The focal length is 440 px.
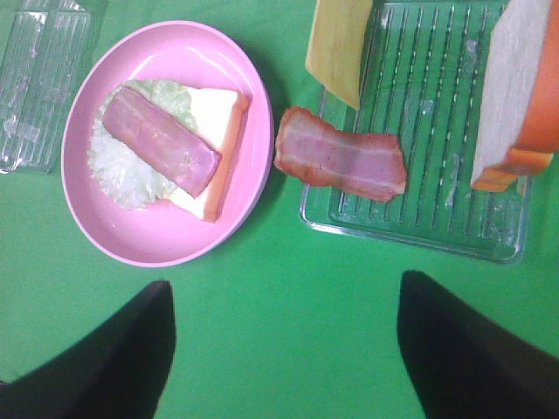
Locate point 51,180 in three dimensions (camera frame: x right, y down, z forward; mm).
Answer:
(-234, -14, 451)

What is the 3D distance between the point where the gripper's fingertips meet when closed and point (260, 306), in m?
0.234

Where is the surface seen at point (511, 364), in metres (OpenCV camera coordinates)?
(0.039, 0.029, 0.074)

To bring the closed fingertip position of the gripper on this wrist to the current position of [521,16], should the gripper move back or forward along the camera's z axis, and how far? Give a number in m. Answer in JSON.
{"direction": "forward", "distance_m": 0.093}

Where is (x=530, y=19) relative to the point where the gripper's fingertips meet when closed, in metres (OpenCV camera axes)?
(0.112, -0.110, 0.077)

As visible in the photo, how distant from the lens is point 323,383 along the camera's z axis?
12.61 inches

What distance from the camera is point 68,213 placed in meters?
0.436

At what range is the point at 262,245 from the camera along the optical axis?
0.353 meters

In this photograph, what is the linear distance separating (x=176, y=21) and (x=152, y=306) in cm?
34.0

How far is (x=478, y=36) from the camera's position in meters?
0.312

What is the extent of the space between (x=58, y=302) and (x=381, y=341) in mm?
308

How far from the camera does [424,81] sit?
323mm

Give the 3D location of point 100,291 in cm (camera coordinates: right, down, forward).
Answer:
(-16.7, 9.1, 40.8)

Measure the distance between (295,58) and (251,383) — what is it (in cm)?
26.4

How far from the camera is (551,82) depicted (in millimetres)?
176

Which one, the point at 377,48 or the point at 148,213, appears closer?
the point at 377,48

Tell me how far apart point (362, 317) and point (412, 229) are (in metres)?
0.073

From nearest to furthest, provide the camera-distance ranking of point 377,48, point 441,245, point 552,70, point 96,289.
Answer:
point 552,70 < point 441,245 < point 377,48 < point 96,289

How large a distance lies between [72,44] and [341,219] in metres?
0.344

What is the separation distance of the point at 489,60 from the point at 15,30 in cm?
49.6

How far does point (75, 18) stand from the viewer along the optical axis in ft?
1.526

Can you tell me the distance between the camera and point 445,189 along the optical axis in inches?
12.06

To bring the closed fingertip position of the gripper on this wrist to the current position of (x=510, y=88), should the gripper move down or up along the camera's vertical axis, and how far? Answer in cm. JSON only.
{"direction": "up", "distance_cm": 8.3}

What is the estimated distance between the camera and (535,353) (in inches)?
3.09

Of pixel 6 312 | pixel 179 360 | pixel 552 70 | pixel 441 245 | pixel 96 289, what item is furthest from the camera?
pixel 6 312

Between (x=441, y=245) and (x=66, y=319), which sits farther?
(x=66, y=319)

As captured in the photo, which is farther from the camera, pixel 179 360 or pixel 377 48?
pixel 179 360
